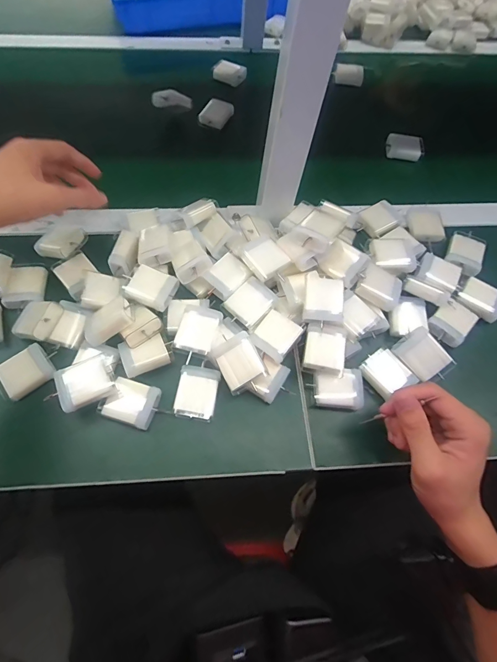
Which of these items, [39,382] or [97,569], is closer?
[39,382]

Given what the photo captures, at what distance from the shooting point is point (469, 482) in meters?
0.322

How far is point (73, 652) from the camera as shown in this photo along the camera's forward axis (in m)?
0.427

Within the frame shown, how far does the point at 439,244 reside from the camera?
486 millimetres

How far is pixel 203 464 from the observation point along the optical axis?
14.43 inches

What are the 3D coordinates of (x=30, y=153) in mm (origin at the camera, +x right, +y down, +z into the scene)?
(-208, -170, 331)

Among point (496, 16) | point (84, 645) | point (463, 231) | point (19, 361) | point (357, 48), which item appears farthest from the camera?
point (496, 16)

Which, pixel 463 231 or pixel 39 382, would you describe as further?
pixel 463 231

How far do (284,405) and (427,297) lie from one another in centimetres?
20.8

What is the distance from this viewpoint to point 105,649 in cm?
42.6

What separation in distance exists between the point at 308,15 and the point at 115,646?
66.1 centimetres

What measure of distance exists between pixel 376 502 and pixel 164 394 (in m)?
0.333

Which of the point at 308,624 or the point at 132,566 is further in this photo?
the point at 132,566

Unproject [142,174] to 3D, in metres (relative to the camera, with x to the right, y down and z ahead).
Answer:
(-0.155, -0.230, 0.518)

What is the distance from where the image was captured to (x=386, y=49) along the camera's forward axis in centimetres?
71.4

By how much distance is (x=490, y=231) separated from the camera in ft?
1.674

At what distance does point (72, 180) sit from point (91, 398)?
0.251 m

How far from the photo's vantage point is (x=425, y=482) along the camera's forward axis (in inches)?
12.27

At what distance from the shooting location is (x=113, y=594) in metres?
0.455

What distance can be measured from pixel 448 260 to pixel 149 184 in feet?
1.378

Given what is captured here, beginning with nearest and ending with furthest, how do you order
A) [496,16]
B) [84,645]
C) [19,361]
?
1. [19,361]
2. [84,645]
3. [496,16]

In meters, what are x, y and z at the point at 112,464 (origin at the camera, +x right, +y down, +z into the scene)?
(-0.133, 0.129, 0.359)

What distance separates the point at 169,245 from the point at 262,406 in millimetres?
212
